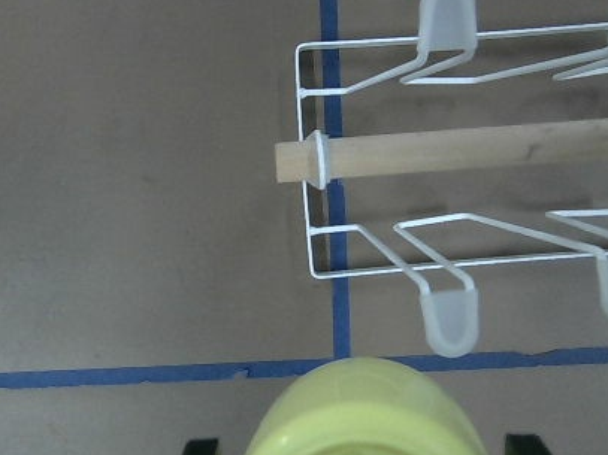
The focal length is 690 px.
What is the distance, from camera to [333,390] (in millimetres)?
149

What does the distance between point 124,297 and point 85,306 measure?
0.076 feet

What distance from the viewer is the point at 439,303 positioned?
0.814 feet

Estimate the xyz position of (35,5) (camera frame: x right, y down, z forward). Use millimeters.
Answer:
(-152, -126, 392)

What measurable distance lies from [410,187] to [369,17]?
10.1 centimetres

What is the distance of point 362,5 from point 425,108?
0.069m

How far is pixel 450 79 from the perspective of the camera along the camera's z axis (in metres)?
0.393

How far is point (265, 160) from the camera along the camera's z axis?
0.401 meters

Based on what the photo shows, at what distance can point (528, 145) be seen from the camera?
0.225m

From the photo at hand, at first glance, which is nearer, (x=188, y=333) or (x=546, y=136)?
(x=546, y=136)

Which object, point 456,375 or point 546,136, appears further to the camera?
point 456,375

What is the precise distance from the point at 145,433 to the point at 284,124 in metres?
0.201

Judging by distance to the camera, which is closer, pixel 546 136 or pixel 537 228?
pixel 546 136

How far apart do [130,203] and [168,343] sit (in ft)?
0.280

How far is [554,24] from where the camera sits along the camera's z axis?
394 millimetres

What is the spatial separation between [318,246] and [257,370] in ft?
0.270

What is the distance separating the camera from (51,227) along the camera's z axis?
40.3 centimetres

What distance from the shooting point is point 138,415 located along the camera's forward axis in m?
0.413

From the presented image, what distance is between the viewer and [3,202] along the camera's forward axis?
401 millimetres

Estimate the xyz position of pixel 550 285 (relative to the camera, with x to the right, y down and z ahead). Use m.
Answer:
(0.146, 0.034, 0.407)

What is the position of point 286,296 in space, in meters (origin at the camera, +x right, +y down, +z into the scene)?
(-0.011, 0.040, 0.407)
